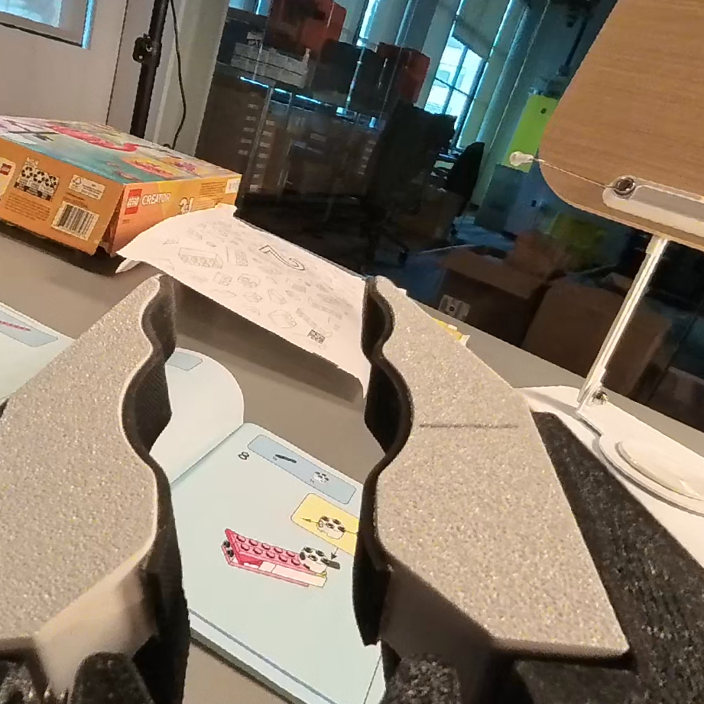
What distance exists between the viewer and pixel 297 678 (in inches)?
7.59

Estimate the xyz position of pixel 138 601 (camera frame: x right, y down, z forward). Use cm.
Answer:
(-2.5, 2.9, 6.9)

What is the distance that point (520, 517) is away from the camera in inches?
3.17

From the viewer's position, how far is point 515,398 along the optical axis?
0.329 feet

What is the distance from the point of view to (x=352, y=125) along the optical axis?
4.622 m

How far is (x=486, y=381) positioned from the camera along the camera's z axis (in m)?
0.103

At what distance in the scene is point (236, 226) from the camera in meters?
0.518

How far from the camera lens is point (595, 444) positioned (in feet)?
1.477

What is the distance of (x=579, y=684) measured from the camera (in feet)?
0.209

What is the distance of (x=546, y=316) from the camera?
288.5 cm
